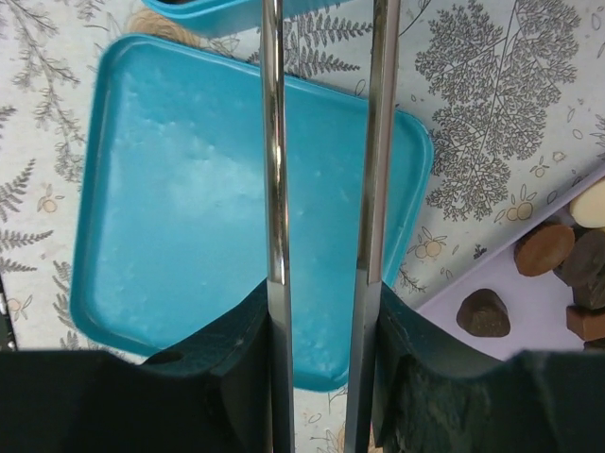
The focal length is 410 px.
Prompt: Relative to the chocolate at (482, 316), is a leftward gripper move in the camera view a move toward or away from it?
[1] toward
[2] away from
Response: [2]

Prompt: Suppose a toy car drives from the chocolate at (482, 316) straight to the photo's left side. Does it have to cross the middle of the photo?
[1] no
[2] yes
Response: [2]

